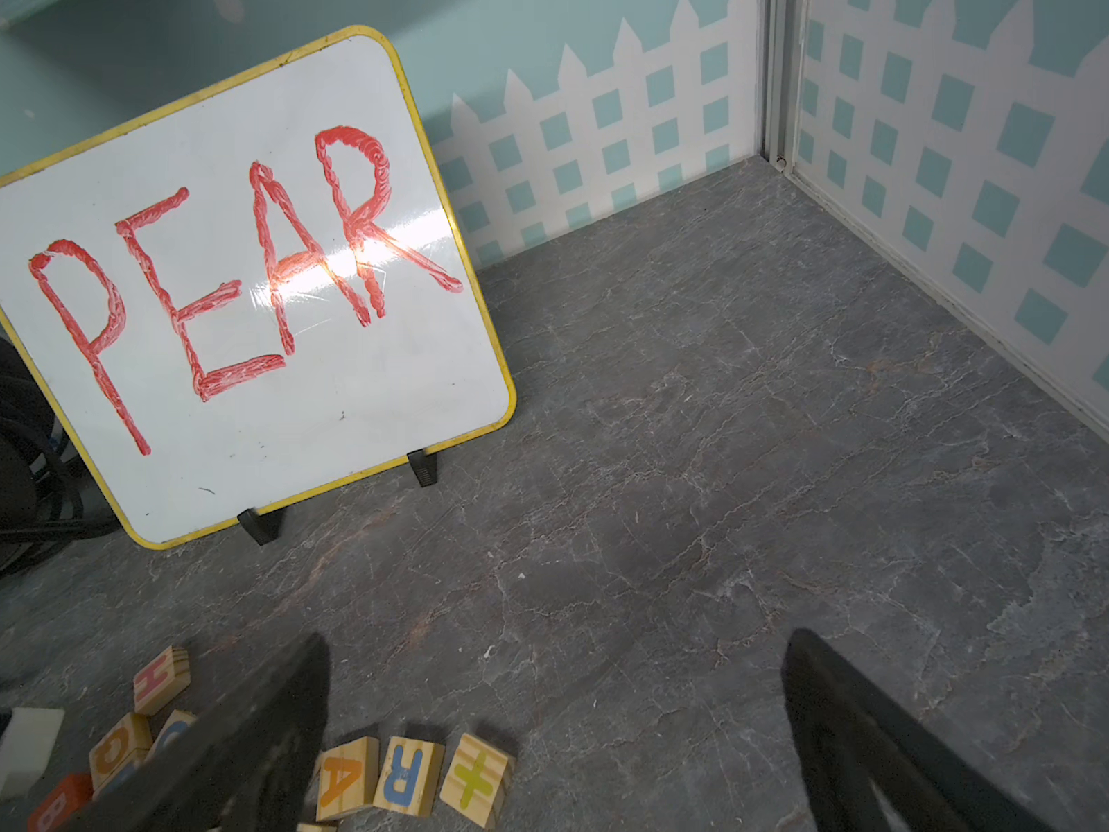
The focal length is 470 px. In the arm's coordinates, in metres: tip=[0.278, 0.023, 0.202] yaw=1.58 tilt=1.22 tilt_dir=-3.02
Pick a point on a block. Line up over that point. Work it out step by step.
Block: at (412, 764)
Going straight down, the gripper lands at: (675, 782)
Error right in the image ≈ -0.141 m
Error up in the image ≈ 0.009 m
Image right, in the arm's axes = (cos(yaw), sin(yaw)) = (cos(1.58), sin(1.58)) = (-0.009, 1.000)
Image up, in the arm's axes = (-sin(yaw), cos(yaw)) = (-1.000, -0.009)
Move = error right * image right + error up * image up = -0.141 * (-0.009, 1.000) + 0.009 * (-1.000, -0.009) = (-0.008, -0.141) m
Target = tip + move = (0.278, 0.023) + (-0.008, -0.141) = (0.270, -0.118) m
Length of the move = sqrt((-0.008)^2 + (-0.141)^2) = 0.141 m
Already lined up (within 0.02 m)? 0.141 >= 0.02, so no
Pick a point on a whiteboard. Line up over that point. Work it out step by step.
Whiteboard: at (311, 383)
Going straight down, the gripper lands at: (675, 782)
Error right in the image ≈ -0.236 m
Error up in the image ≈ 0.232 m
Image right, in the arm's axes = (cos(yaw), sin(yaw)) = (cos(1.58), sin(1.58)) = (-0.009, 1.000)
Image up, in the arm's axes = (-sin(yaw), cos(yaw)) = (-1.000, -0.009)
Move = error right * image right + error up * image up = -0.236 * (-0.009, 1.000) + 0.232 * (-1.000, -0.009) = (-0.230, -0.238) m
Target = tip + move = (0.278, 0.023) + (-0.230, -0.238) = (0.048, -0.215) m
Length of the move = sqrt((-0.230)^2 + (-0.238)^2) = 0.331 m
Already lined up (within 0.02 m)? 0.331 >= 0.02, so no
